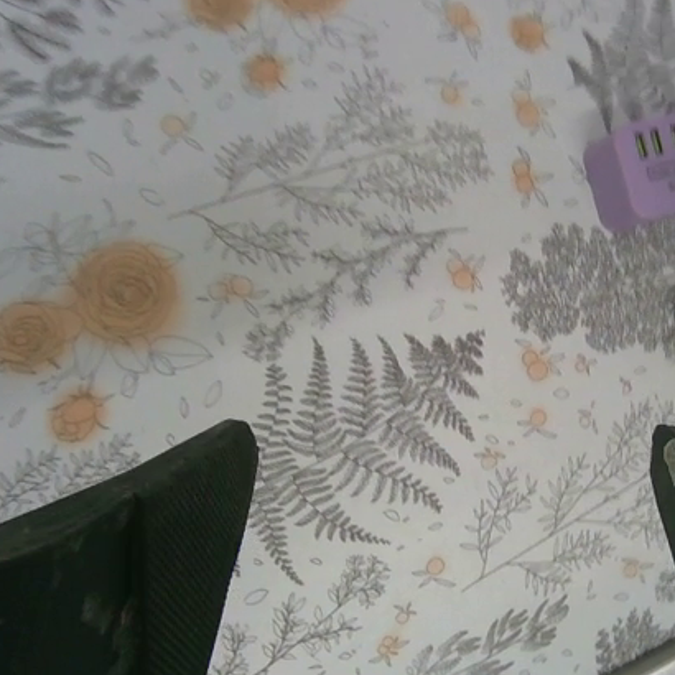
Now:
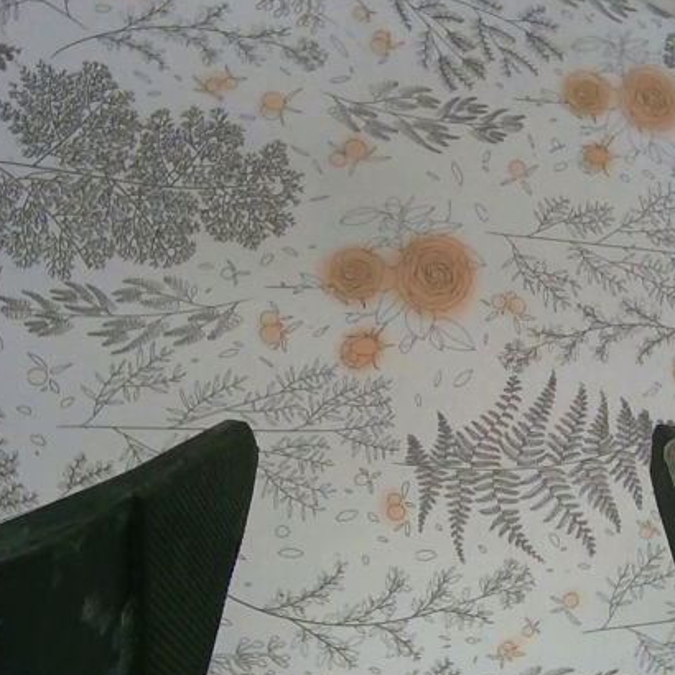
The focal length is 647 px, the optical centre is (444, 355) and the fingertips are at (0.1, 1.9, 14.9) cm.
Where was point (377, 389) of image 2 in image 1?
[118, 450]
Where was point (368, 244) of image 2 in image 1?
[27, 293]
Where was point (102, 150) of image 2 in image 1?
out of view
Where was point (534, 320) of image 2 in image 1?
[268, 293]
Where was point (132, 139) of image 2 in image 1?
out of view
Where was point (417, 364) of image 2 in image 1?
[152, 402]
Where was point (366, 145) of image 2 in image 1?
out of view
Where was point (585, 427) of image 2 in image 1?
[376, 383]
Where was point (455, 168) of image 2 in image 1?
[94, 158]
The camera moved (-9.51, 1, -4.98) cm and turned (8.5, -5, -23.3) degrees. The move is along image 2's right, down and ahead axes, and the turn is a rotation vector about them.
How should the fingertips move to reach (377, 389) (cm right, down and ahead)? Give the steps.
Match in image 1: (118, 450)
Lens distortion: small
Corrected for the turn = (118, 450) rotated by (-8.5, 5, 23.3) degrees = (150, 418)
Shift in x = 150 − 377 = -227 px
Pixels from centre = 150 − 444 = -294 px
Depth = (focal length × move right − pixels from centre × move ahead) ÷ shift = (647 × (-9.51) − (-294) × (-4.98)) ÷ (-227) = (-6152.97 − 1464.12) ÷ (-227) = -7617.09 ÷ (-227) = 33.6 cm
Right of the camera = (x − centre x) × depth ÷ focal length = (377 − 444) × 33.6 ÷ 647 = -3.5 cm
Down from the camera = (y − centre y) × depth ÷ focal length = (389 − 355) × 33.6 ÷ 647 = 1.8 cm
From the fingertips = (right, down, depth) − fingertips = (-3.5, 1.8, 33.6) − (0.1, 1.9, 14.9) = (-3.6, -0.1, 18.7) cm
Between the fingers? no
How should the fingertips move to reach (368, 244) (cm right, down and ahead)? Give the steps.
Match in image 1: (27, 293)
Lens distortion: small
Corrected for the turn = (27, 293) rotated by (-8.5, 5, 23.3) degrees = (144, 249)
Shift in x = 144 − 368 = -224 px
Pixels from centre = 144 − 444 = -300 px
Depth = (focal length × move right − pixels from centre × move ahead) ÷ shift = (647 × (-9.51) − (-300) × (-4.98)) ÷ (-224) = (-6152.97 − 1494) ÷ (-224) = -7646.97 ÷ (-224) = 34.1 cm
Right of the camera = (x − centre x) × depth ÷ focal length = (368 − 444) × 34.1 ÷ 647 = -4.0 cm
Down from the camera = (y − centre y) × depth ÷ focal length = (244 − 355) × 34.1 ÷ 647 = -5.9 cm
From the fingertips = (right, down, depth) − fingertips = (-4.0, -5.9, 34.1) − (0.1, 1.9, 14.9) = (-4.1, -7.8, 19.2) cm
Between the fingers? no
